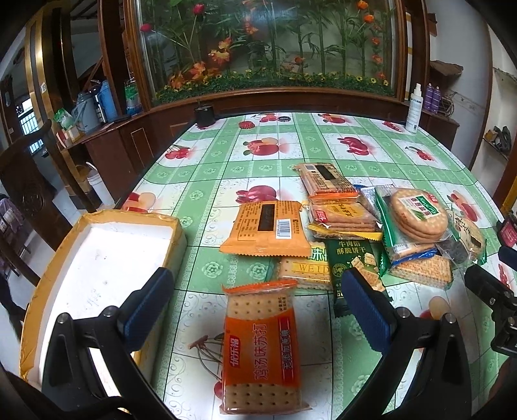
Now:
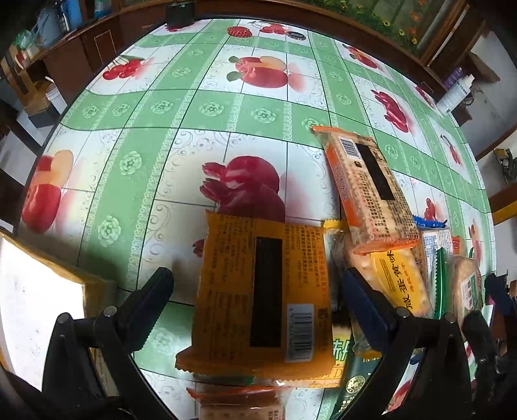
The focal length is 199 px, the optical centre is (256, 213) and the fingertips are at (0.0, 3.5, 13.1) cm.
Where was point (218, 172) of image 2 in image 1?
[244, 193]
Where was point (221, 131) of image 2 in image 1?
[244, 177]
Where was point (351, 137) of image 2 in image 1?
[313, 164]
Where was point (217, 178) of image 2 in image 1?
[244, 195]
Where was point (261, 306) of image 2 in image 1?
[264, 220]
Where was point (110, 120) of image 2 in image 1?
[178, 179]
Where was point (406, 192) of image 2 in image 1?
[364, 184]
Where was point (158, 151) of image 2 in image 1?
[211, 189]
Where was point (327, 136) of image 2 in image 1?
[299, 168]
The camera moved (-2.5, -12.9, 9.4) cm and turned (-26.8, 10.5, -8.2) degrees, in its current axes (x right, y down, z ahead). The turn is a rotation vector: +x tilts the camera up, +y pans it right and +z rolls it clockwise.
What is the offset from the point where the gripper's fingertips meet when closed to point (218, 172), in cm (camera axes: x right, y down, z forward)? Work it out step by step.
In image 1: (244, 193)
Lens distortion: small
Corrected for the turn = (244, 193) rotated by (26.8, -10.5, 8.2) degrees = (212, 79)
Shift in y = 79 − 172 = -93 px
Pixels from centre = 79 − 213 = -134 px
Depth = (focal length × move down − pixels from centre × move ahead) / shift = (199 × (-12.9) − (-134) × 9.4) / (-93) = (-2567.1 − (-1259.6)) / (-93) = -1307.5 / (-93) = 14.1 cm
Right of the camera = (x − centre x) × depth / focal length = (218 − 256) × 14.1 / 199 = -2.7 cm
Down from the camera = (y − centre y) × depth / focal length = (172 − 213) × 14.1 / 199 = -2.9 cm
From the fingertips = (right, down, depth) − fingertips = (-2.7, -2.9, 14.1) − (0.0, 3.5, 13.1) = (-2.7, -6.4, 1.0) cm
Is that point where the fingertips would close? no
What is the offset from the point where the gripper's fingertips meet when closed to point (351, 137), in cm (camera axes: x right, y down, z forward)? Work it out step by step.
In image 1: (313, 164)
Lens distortion: too large to triangulate
Estimated depth ≈ 14.9 cm
Right of the camera ≈ 8.2 cm
Down from the camera ≈ -6.6 cm
From the fingertips = (right, down, depth) − fingertips = (8.2, -6.6, 14.9) − (0.0, 3.5, 13.1) = (8.2, -10.1, 1.8) cm
Is that point where the fingertips would close? no
